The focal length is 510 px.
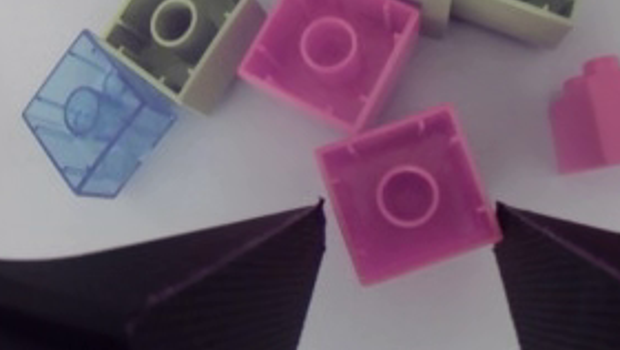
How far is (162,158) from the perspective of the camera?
14.0 cm

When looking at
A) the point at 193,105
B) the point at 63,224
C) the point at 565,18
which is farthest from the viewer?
the point at 63,224

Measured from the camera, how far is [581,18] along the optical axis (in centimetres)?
11.9

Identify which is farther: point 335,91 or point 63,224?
point 63,224

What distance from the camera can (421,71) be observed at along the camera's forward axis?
12.7 centimetres

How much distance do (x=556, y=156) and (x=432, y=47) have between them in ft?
0.144

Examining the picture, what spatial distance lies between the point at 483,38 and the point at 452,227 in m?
0.051

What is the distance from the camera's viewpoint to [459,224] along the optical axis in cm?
11.3

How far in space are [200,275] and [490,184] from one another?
3.14 inches

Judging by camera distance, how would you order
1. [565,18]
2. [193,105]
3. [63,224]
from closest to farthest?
[565,18] < [193,105] < [63,224]

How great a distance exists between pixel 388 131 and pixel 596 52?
63 millimetres

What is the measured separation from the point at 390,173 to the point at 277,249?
0.104 ft

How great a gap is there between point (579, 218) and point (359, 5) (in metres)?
0.078

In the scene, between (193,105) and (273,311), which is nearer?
(273,311)

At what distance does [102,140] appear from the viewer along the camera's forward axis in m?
0.121

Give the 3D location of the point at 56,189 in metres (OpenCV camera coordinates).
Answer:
(-0.082, 0.008, 0.147)

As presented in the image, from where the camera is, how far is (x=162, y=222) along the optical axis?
5.46 inches

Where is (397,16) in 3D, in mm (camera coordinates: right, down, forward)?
(20, -36, 110)

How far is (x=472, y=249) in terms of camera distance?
0.110m

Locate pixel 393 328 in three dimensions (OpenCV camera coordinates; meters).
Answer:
(0.020, 0.040, 0.124)

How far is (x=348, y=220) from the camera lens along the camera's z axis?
0.117m

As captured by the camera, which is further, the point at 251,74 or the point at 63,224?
the point at 63,224

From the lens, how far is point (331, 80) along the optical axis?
0.371ft
